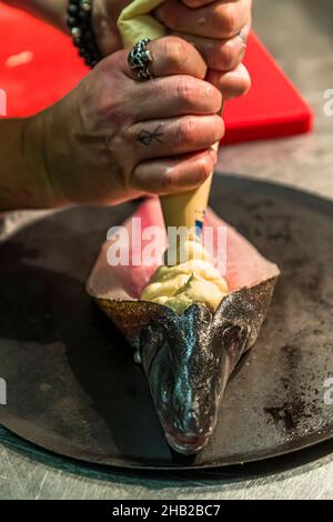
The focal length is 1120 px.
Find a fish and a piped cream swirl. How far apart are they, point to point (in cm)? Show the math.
Fish: pixel (191, 333), depth ≈ 68.7 cm
Piped cream swirl: pixel (188, 280), depth ≈ 73.2 cm
Offset in the image plane ≈ 3.2 cm
Depth offset = 73.2 − 68.7 = 4.5 cm
Straight-line distance = √(offset in the image plane² + depth offset²) = √(3.2² + 4.5²) = 5.5 cm
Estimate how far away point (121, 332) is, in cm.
75.3
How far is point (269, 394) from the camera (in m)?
0.704
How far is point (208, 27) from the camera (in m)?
0.707
